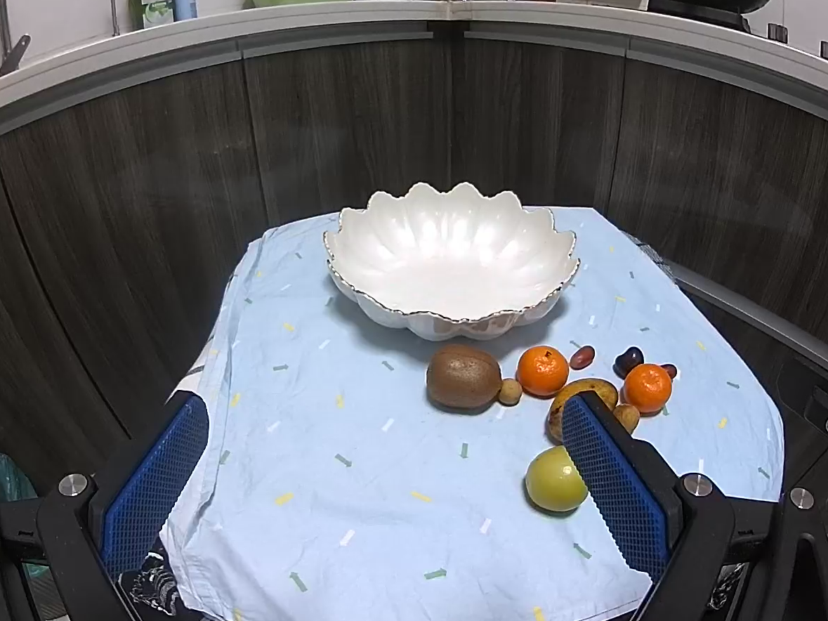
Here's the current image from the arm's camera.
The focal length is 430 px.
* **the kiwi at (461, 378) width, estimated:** 6.1cm
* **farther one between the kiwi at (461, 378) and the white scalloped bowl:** the white scalloped bowl
